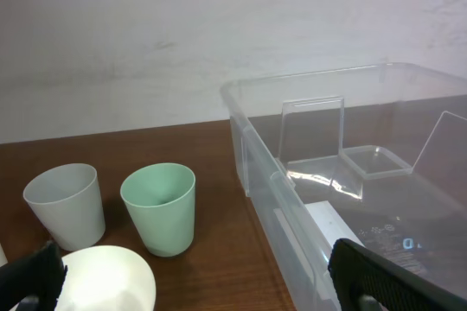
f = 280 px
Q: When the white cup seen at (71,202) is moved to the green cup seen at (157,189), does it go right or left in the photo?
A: right
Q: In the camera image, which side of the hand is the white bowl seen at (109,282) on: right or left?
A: left
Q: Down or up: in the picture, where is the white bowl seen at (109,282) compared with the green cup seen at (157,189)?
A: down
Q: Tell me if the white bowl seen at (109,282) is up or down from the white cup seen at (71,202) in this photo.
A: down
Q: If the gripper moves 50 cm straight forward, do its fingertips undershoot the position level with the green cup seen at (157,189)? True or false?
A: False.
